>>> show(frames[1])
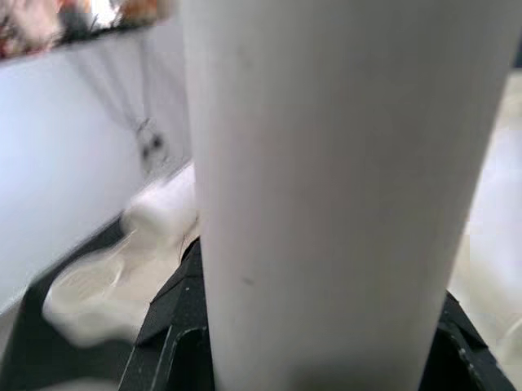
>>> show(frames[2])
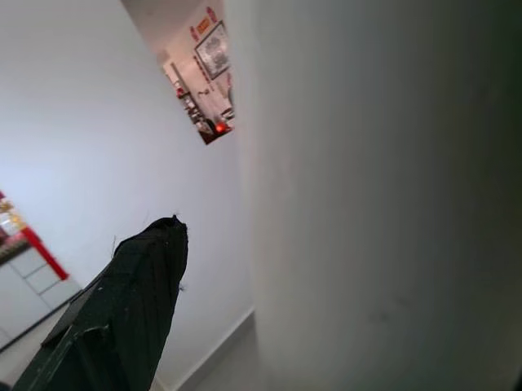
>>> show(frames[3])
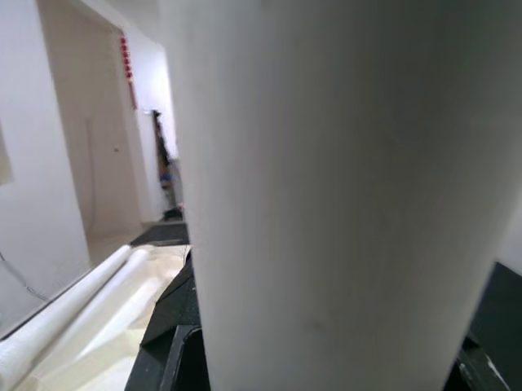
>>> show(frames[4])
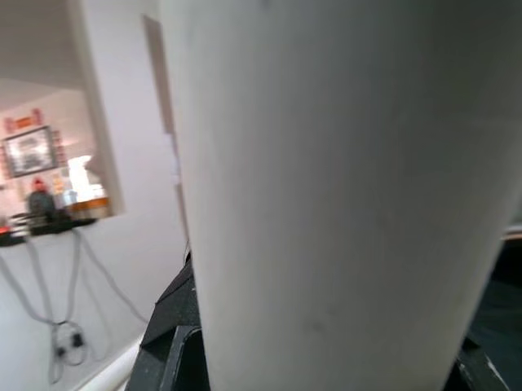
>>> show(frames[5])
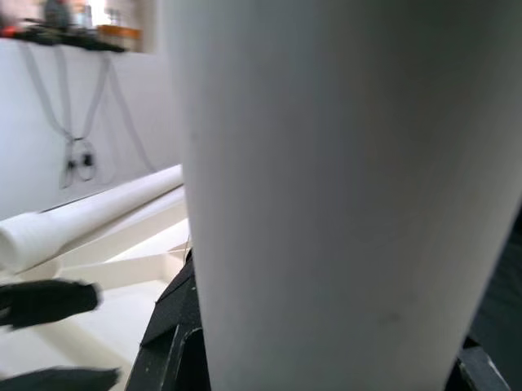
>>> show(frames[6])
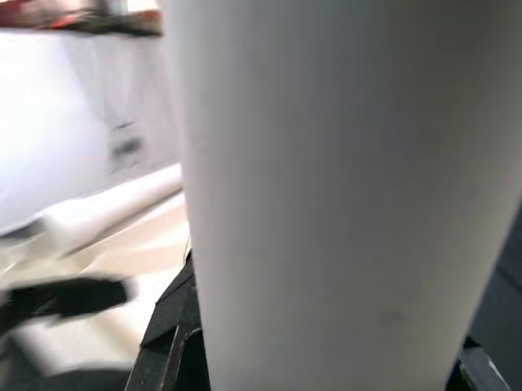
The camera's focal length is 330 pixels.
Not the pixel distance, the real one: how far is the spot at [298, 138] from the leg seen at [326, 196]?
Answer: Roughly 0.9 centimetres.
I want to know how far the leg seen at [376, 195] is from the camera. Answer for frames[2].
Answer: Roughly 4.1 centimetres.
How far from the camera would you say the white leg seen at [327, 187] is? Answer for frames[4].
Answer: Roughly 4.8 centimetres.
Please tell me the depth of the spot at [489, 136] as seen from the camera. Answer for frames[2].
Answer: Roughly 3.9 centimetres.
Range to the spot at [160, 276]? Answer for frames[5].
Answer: Roughly 35.7 centimetres.
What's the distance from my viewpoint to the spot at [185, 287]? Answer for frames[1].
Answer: Roughly 6.6 centimetres.
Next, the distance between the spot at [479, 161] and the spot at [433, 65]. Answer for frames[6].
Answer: Roughly 1.4 centimetres.
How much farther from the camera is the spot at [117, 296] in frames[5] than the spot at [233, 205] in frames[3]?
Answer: 27.4 centimetres.
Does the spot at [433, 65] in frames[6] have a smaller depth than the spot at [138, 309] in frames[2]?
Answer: Yep.
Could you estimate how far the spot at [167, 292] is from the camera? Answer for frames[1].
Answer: Roughly 6.9 centimetres.
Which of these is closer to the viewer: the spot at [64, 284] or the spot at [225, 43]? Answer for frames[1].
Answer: The spot at [225, 43].
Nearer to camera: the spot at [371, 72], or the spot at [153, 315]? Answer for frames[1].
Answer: The spot at [371, 72].
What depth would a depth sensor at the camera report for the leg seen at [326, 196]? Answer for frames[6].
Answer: Roughly 4.3 centimetres.
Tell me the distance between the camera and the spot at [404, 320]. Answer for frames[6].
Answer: Roughly 5.2 centimetres.
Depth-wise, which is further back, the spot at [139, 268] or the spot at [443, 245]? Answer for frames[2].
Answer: The spot at [139, 268].
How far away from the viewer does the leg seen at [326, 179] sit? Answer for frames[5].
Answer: Roughly 4.4 centimetres.
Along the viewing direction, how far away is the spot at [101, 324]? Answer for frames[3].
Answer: Roughly 49.3 centimetres.
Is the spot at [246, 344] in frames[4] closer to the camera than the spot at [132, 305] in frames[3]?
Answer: Yep.
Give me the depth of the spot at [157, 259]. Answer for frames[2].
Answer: Roughly 8.0 centimetres.
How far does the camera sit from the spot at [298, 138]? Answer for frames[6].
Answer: Roughly 4.1 centimetres.
